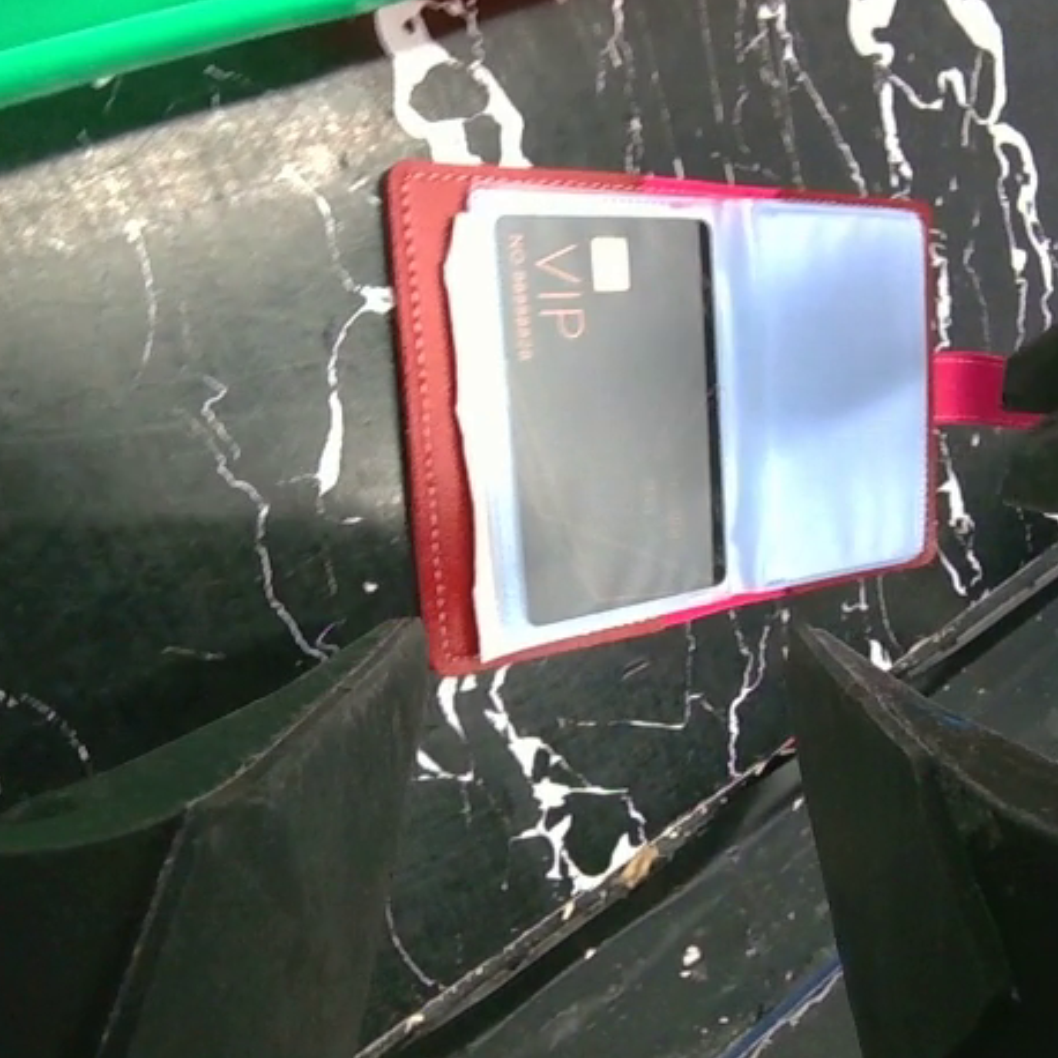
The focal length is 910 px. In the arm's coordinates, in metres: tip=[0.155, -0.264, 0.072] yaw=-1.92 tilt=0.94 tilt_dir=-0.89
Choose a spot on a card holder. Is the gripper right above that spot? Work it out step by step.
Card holder: pixel (818, 419)
Where the gripper would land: (471, 603)
Error right in the image ≈ 0.097 m
Error up in the image ≈ 0.040 m
Image right, in the arm's axes = (cos(yaw), sin(yaw)) = (cos(-1.92), sin(-1.92)) = (-0.342, -0.940)
Image up, in the arm's axes = (-sin(yaw), cos(yaw)) = (0.940, -0.342)
Move = error right × image right + error up × image up = 0.097 × (-0.342, -0.940) + 0.040 × (0.940, -0.342) = (0.004, -0.105) m
Goal = tip + move = (0.155, -0.264) + (0.004, -0.105) = (0.159, -0.369) m
Distance to move = √(0.004² + (-0.105)²) = 0.105 m
Lined up (within 0.02 m)? 0.105 ≥ 0.02, so no
